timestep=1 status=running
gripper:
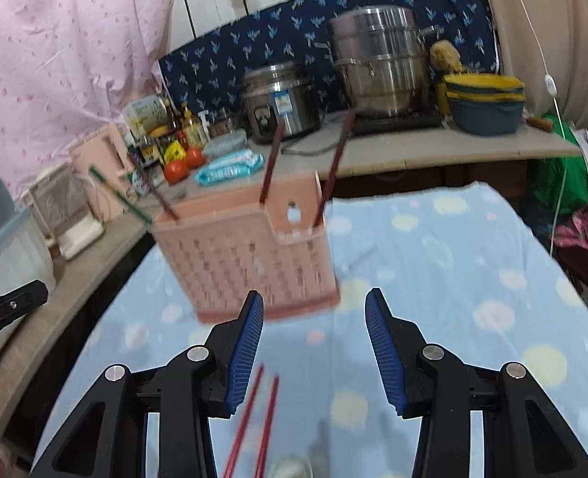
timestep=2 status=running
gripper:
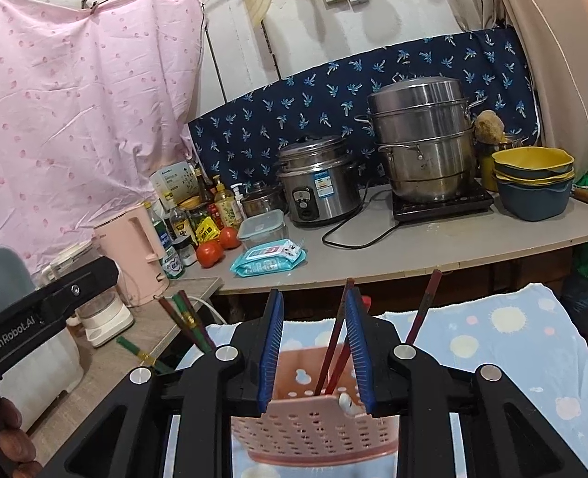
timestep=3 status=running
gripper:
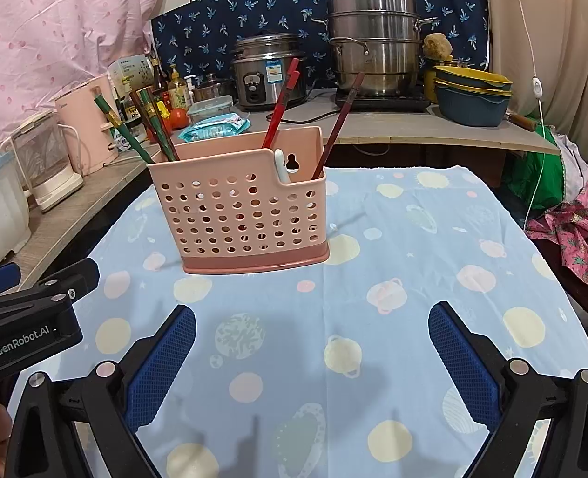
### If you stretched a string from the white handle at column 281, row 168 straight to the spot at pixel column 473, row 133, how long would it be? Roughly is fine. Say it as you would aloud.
sixty centimetres

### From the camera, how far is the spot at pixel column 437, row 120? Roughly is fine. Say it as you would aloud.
sixty-eight centimetres

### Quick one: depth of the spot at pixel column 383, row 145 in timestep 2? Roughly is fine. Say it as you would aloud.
seventy-one centimetres

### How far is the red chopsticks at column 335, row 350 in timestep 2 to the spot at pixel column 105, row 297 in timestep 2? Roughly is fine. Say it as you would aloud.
sixty-two centimetres

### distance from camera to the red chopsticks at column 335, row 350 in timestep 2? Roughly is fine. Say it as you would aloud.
twenty-seven centimetres

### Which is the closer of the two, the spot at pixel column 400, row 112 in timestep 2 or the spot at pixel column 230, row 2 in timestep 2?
the spot at pixel column 400, row 112 in timestep 2

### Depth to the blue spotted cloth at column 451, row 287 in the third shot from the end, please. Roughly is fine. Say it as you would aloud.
thirty centimetres

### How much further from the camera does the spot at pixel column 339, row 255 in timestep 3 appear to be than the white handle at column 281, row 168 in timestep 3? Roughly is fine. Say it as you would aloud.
eight centimetres

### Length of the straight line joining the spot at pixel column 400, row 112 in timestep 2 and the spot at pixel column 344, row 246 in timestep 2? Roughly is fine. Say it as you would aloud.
thirty-seven centimetres

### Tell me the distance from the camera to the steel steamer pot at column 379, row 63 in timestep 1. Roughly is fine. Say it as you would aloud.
sixty-three centimetres

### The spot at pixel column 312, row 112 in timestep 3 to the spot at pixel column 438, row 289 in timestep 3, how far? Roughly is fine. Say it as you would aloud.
sixty-nine centimetres

